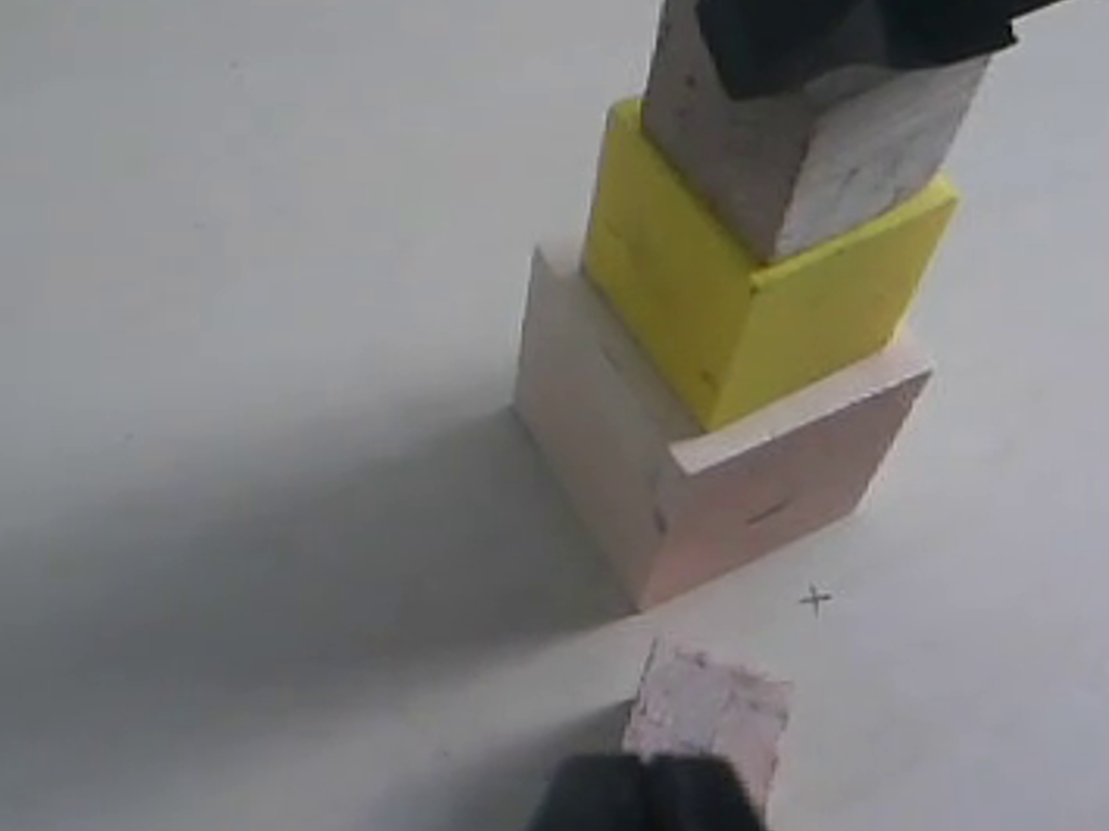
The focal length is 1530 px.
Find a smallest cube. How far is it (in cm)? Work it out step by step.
Position in the image: (707, 713)
Edge pixels: (635, 697), (780, 747)
Apparent span = √((780 - 635)² + (747 - 697)²) = 153 px
True span ≈ 3.8 cm
Distance = focal length × true span / apparent span = 1530 × 3.8 / 153 = 38.0 cm
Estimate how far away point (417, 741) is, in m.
0.414
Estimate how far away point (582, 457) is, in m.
0.437
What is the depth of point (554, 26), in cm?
56.1
